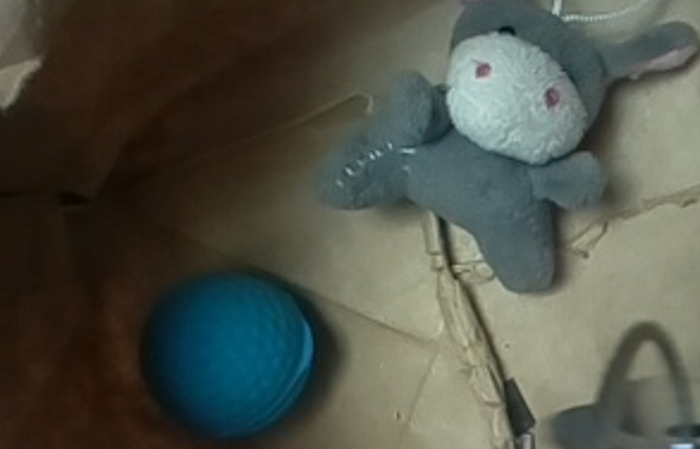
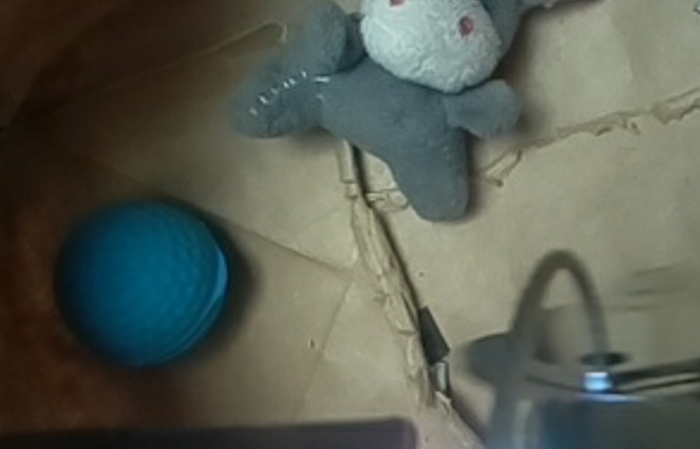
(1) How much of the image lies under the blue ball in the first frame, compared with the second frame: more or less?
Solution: Less.
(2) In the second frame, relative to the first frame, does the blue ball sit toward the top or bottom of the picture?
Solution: Top.
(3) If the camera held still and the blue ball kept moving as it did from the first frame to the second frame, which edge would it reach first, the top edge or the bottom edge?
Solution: The top edge.
